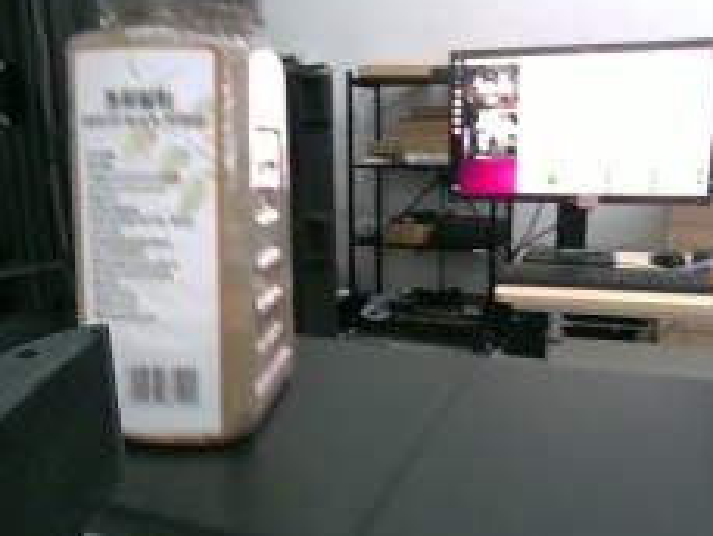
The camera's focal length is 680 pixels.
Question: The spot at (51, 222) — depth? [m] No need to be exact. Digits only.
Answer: 1.4

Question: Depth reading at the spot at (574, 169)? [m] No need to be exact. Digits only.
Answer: 1.6

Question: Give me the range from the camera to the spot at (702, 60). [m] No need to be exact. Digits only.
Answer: 1.5

